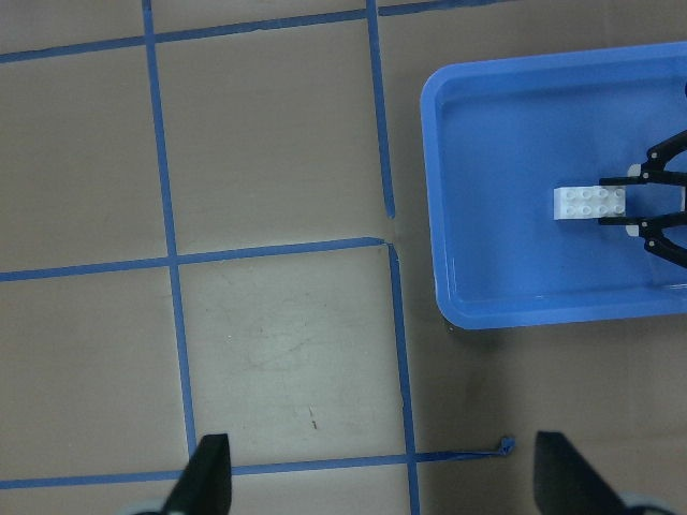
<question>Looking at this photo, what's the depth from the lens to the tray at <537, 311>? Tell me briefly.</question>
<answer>19.6 inches from the camera.</answer>
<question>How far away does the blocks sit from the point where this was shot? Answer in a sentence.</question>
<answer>I'd say 19.7 inches.</answer>
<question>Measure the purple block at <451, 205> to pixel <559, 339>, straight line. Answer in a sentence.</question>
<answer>I don't see a purple block.</answer>
